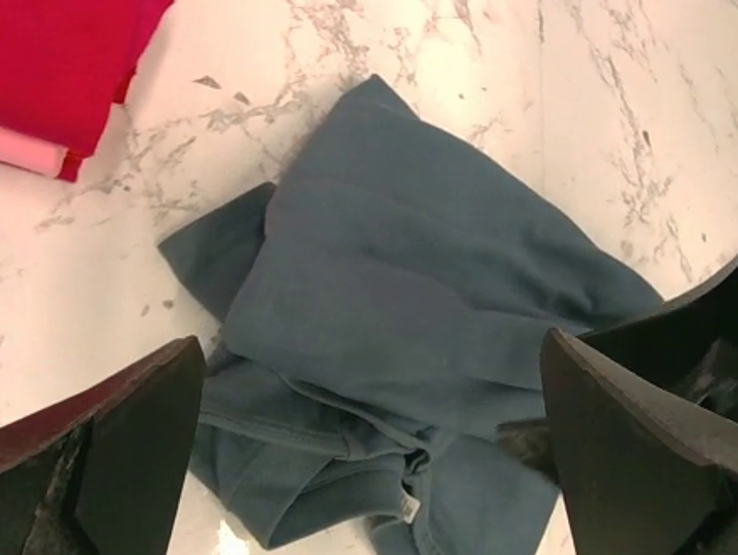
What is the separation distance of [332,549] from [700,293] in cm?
21.3

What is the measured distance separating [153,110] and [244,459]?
183 mm

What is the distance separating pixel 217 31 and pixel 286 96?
52 millimetres

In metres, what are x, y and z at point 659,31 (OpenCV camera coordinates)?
(0.257, -0.218, 0.574)

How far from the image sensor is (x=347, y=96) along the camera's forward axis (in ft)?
1.22

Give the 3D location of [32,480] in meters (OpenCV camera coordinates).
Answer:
(-0.040, 0.024, 0.078)

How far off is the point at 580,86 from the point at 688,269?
0.17 m

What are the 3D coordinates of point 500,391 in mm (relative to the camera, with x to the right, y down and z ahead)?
(70, 60, 349)

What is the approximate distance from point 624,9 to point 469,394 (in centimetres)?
39.8

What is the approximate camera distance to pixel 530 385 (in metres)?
0.36

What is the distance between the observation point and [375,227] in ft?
1.12

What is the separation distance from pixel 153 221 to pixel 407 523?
203 mm

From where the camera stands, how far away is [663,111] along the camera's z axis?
0.55 metres

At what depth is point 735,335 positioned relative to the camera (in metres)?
0.27

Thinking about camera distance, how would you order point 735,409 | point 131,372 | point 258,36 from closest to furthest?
point 131,372 → point 735,409 → point 258,36

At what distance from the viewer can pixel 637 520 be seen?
94mm

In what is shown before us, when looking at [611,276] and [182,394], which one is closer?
[182,394]

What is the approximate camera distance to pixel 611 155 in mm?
504

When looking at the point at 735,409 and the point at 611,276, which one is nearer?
the point at 735,409

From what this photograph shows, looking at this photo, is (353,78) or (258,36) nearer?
(258,36)

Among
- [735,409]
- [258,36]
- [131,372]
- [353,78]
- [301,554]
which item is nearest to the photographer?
[131,372]

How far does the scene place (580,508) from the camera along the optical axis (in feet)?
0.40

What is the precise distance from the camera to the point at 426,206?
0.37 meters
